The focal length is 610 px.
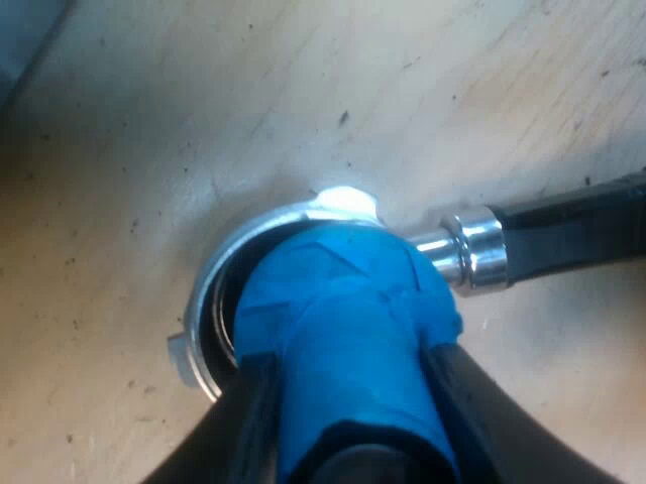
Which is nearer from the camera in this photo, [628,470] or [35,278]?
[35,278]

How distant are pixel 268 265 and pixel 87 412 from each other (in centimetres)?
8.3

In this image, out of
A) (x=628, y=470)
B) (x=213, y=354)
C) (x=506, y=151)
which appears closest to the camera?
(x=213, y=354)

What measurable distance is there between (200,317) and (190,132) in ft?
0.18

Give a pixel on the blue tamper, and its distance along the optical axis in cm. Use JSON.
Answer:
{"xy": [344, 303], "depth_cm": 11.6}

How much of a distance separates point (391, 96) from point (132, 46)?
0.07m

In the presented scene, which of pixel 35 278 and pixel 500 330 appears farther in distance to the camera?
pixel 500 330

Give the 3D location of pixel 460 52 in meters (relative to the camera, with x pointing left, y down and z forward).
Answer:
(-0.040, -0.063, 0.189)

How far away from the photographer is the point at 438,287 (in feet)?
0.43

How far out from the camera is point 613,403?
21.5 centimetres

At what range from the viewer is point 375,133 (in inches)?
7.34

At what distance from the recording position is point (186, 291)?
0.18 m

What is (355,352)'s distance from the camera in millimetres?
99

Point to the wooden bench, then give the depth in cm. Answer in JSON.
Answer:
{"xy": [151, 121], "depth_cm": 17.2}

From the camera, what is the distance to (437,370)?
105mm

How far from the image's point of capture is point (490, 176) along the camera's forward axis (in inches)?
7.72

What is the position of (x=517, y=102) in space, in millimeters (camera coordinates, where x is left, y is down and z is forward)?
(-59, -49, 195)

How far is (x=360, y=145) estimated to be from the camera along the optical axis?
18.6 cm

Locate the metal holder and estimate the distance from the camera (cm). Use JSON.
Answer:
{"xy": [216, 267], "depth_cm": 15.0}
